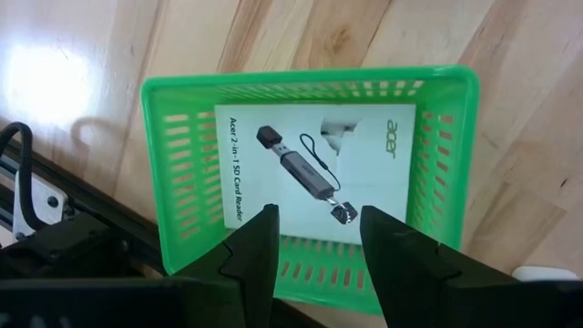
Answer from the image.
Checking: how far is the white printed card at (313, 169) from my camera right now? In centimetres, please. 17.2 centimetres.
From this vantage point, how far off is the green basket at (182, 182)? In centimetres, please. The green basket at (182, 182) sits about 16.9 centimetres away.
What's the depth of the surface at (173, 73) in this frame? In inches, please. Somewhere near 8.0 inches.
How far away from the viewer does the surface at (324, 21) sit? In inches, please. I'd estimate 6.6 inches.
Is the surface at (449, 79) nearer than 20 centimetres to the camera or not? yes
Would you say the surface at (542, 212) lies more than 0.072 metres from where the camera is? yes
